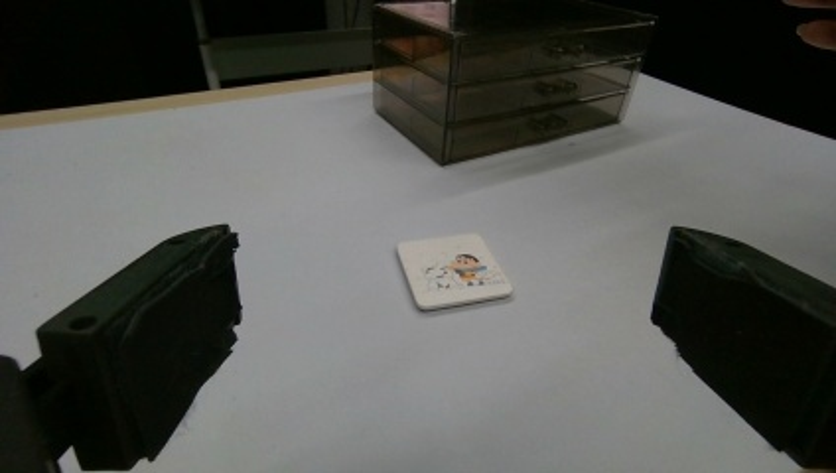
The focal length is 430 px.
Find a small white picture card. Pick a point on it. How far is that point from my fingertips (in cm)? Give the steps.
Where the fingertips would meet: pixel (454, 265), depth ~ 11.4 cm
Small white picture card: pixel (454, 272), depth ~ 25.3 cm
Forward = object depth - fingertip depth = 25.3 - 11.4 = 13.9 cm
Right of the fingertips ~ 1.2 cm
Down from the fingertips ~ 1.4 cm
Total distance = sqrt(forward**2 + right**2 + down**2) = sqrt(13.9**2 + 1.2**2 + 1.4**2) = 14.0 cm
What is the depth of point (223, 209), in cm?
30.0
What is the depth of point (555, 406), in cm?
19.5
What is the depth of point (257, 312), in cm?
22.8
